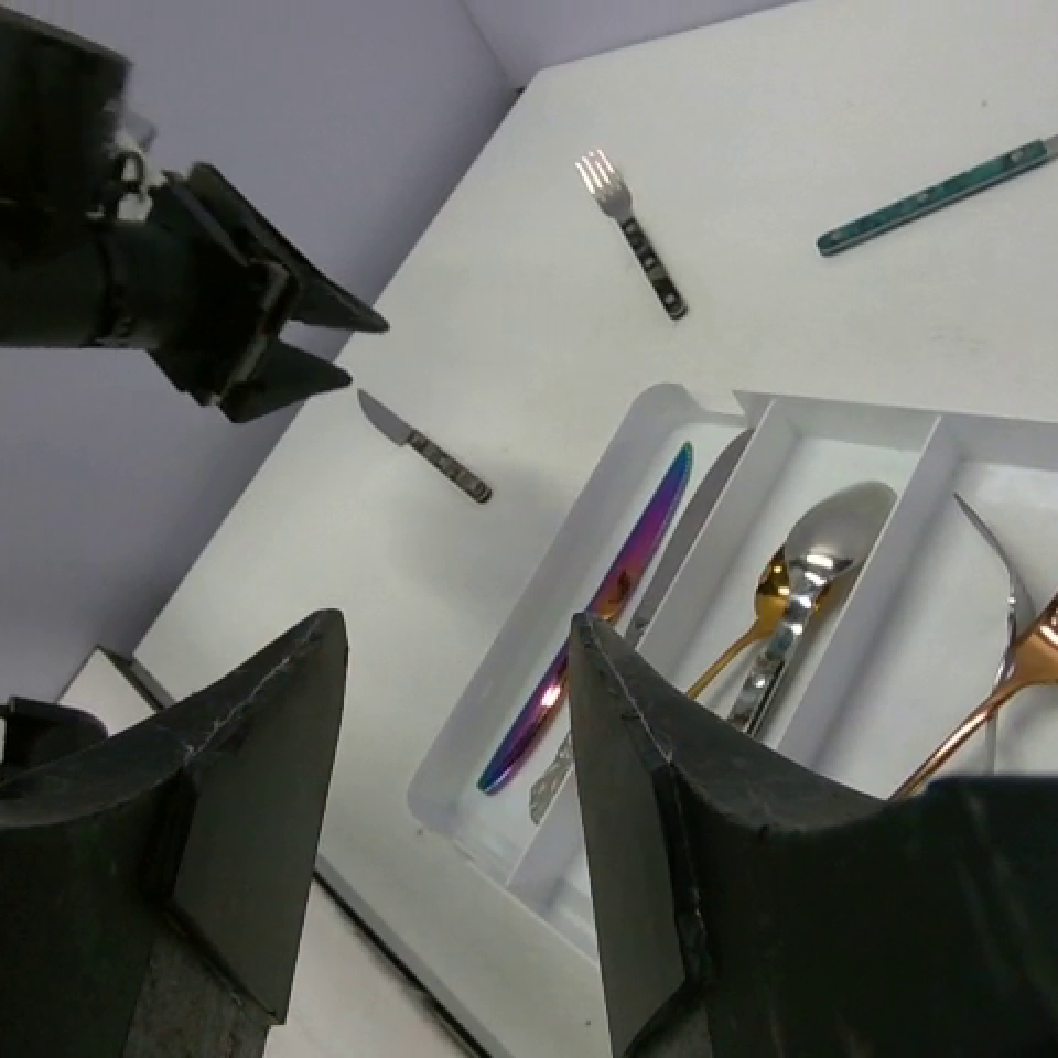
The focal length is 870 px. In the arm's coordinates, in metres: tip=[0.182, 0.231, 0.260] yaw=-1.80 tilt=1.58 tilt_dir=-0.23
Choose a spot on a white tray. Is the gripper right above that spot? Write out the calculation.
White tray: at (900, 660)
Spot straight below the gripper: (906, 950)
Error right in the picture ≈ 0.030 m
Error up in the picture ≈ 0.105 m
Picture right, in the arm's axes = (cos(yaw), sin(yaw)) = (cos(-1.80), sin(-1.80)) = (-0.227, -0.974)
Picture up, in the arm's axes = (-sin(yaw), cos(yaw)) = (0.974, -0.227)
Move = error right × picture right + error up × picture up = 0.030 × (-0.227, -0.974) + 0.105 × (0.974, -0.227) = (0.095, -0.053) m
New position = tip + move = (0.182, 0.231) + (0.095, -0.053) = (0.277, 0.178) m
Length of the move = √(0.095² + (-0.053)²) = 0.109 m
Lined up (within 0.02 m)? 0.109 ≥ 0.02, so no
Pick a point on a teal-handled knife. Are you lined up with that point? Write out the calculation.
Teal-handled knife: at (940, 197)
Spot straight below the gripper: (906, 950)
Error right in the picture ≈ 0.128 m
Error up in the picture ≈ 0.352 m
Picture right, in the arm's axes = (cos(yaw), sin(yaw)) = (cos(-1.80), sin(-1.80)) = (-0.227, -0.974)
Picture up, in the arm's axes = (-sin(yaw), cos(yaw)) = (0.974, -0.227)
Move = error right × picture right + error up × picture up = 0.128 × (-0.227, -0.974) + 0.352 × (0.974, -0.227) = (0.314, -0.205) m
New position = tip + move = (0.182, 0.231) + (0.314, -0.205) = (0.496, 0.026) m
Length of the move = √(0.314² + (-0.205)²) = 0.375 m
Lined up (within 0.02 m)? 0.375 ≥ 0.02, so no
